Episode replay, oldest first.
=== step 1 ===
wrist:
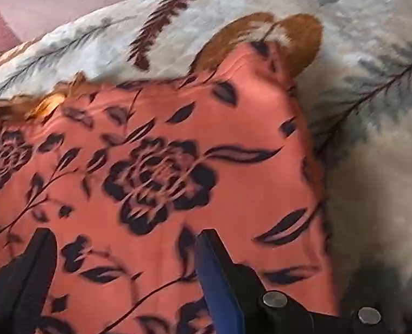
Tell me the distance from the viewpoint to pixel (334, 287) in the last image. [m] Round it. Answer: It's roughly 0.15 m from the lens.
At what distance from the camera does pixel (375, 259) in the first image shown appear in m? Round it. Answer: The depth is 0.18 m.
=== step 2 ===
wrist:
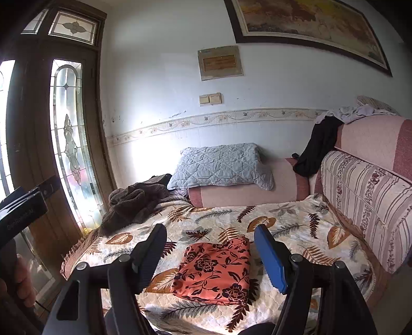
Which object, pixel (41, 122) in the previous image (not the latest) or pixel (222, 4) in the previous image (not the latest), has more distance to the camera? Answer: Pixel (222, 4) in the previous image (not the latest) is the more distant one.
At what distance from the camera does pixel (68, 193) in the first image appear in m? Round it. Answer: I'd say 0.23 m.
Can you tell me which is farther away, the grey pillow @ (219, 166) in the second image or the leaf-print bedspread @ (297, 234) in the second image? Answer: The grey pillow is further.
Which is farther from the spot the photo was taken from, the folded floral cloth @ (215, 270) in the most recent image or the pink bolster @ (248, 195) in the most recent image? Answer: Looks like the pink bolster.
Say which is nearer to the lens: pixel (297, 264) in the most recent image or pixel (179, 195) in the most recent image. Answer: That would be pixel (297, 264) in the most recent image.
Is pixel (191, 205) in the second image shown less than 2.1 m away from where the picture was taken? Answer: Yep.
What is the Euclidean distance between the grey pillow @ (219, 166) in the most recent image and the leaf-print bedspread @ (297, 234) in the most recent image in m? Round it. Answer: Around 0.58 m, point to point.
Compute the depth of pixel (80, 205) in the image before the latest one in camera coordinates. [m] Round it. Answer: Maybe 0.22 m.
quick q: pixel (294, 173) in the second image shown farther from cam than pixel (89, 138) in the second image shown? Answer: Nope.
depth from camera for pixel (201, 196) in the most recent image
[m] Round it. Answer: Its depth is about 1.03 m.
